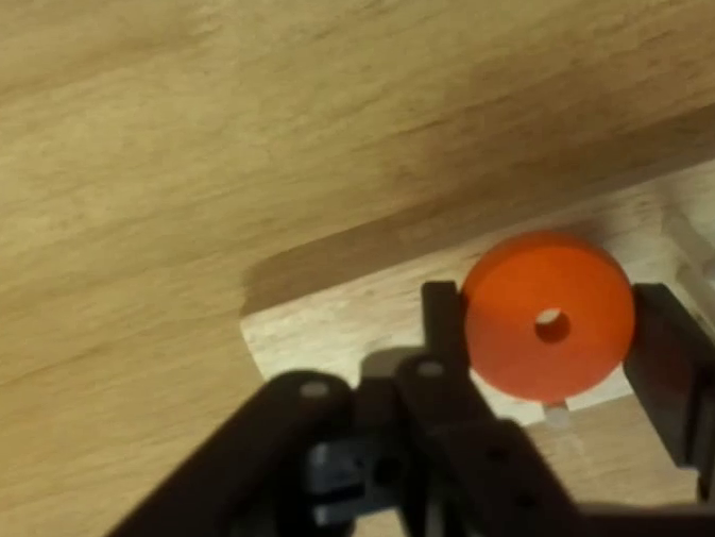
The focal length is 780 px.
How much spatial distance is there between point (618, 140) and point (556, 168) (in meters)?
0.02

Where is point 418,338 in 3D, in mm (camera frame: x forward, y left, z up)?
(195, -15, -18)

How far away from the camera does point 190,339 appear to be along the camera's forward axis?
21.2cm

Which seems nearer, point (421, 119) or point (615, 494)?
point (421, 119)

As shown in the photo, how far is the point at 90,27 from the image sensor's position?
183mm

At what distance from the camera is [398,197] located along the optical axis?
19.3 centimetres

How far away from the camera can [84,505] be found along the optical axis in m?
0.24

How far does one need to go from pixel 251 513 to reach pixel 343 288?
0.10 meters

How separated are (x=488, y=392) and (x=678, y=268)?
0.06m

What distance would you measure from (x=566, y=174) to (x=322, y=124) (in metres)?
0.06

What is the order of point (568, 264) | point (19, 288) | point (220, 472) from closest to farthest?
1. point (220, 472)
2. point (568, 264)
3. point (19, 288)

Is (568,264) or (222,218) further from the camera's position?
(222,218)

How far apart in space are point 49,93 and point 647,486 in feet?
0.63

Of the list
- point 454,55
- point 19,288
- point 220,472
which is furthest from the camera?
point 19,288

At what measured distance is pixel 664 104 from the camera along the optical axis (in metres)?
0.18

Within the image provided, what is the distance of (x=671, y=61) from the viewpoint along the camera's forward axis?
0.579 ft

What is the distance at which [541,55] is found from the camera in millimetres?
178

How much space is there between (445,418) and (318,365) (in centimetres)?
9.3

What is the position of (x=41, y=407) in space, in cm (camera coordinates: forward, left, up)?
(22.4, 8.7, -3.9)

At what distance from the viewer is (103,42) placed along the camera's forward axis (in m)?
0.18

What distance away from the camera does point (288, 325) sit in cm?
19.6

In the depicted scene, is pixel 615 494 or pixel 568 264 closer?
pixel 568 264

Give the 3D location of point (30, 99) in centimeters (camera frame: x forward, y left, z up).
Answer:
(19.0, 7.8, 4.1)
